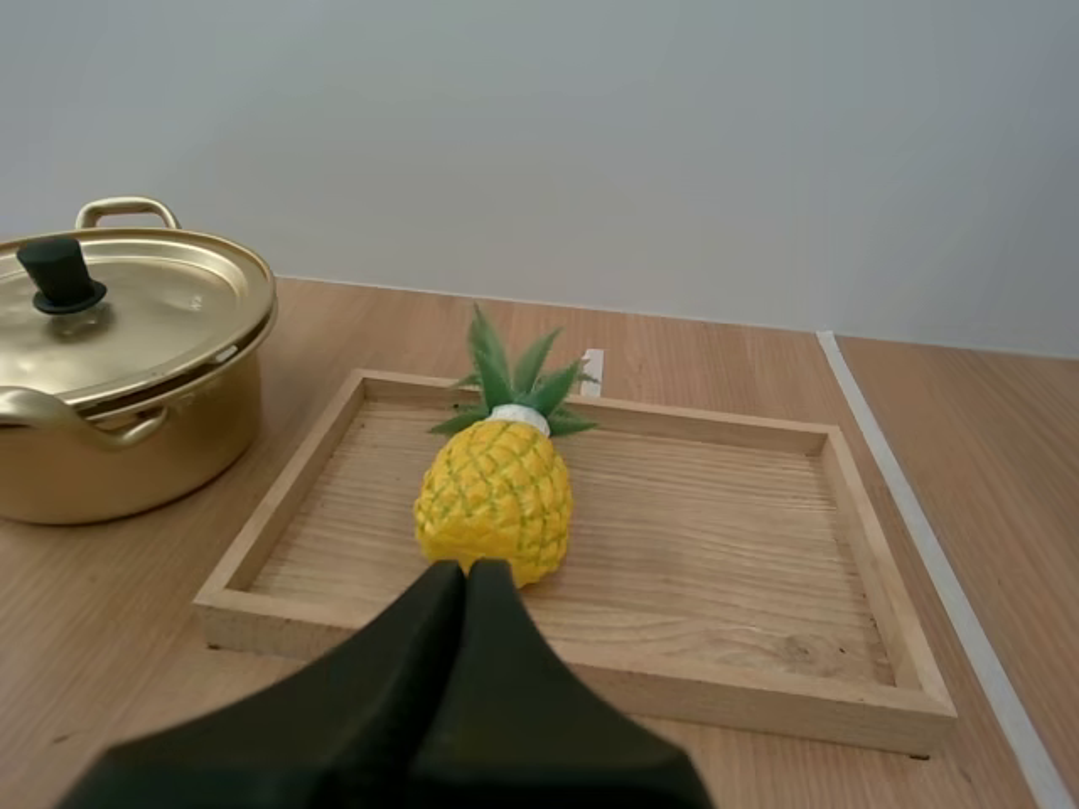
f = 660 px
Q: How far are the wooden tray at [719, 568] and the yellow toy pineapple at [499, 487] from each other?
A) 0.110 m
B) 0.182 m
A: A)
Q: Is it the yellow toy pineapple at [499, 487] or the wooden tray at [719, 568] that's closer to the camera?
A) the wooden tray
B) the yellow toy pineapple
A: B)
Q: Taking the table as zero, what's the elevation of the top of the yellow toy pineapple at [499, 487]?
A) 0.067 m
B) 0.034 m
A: A)
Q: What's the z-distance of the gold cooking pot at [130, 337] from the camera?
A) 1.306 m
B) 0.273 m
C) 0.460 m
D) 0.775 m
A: B)
